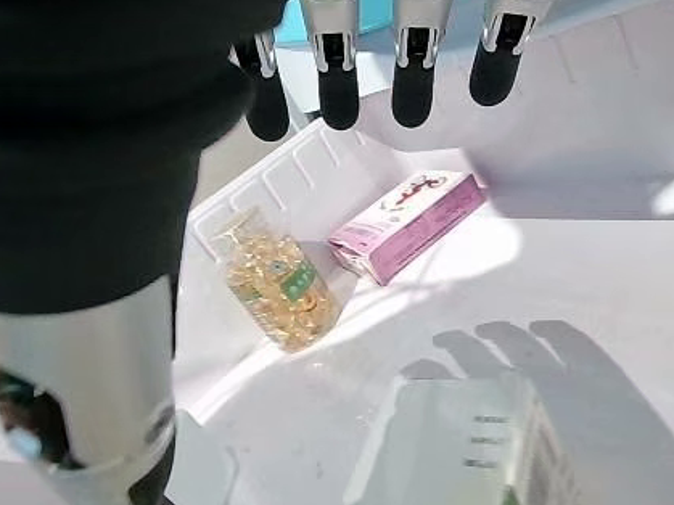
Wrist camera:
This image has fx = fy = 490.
Which sits in front relative to the camera, the spot at pixel (x=657, y=41) or the spot at pixel (x=483, y=465)? spot at pixel (x=483, y=465)
Can you tell how far the spot at pixel (x=510, y=467) is from the camera, in inches? Digits only. 4.3
how much further back is the spot at pixel (x=378, y=73) compared to the spot at pixel (x=420, y=473)
Use inches. Digits only. 9.3
Camera-to-spot at pixel (x=267, y=333) range, in inches? Digits only. 13.4
How much distance separates the camera from the spot at pixel (x=470, y=480), in inches? Digits only. 4.4
Compute the norm of the vector from the spot at pixel (x=420, y=473) to the spot at pixel (x=470, y=480). Use inches. Digits only. 0.5
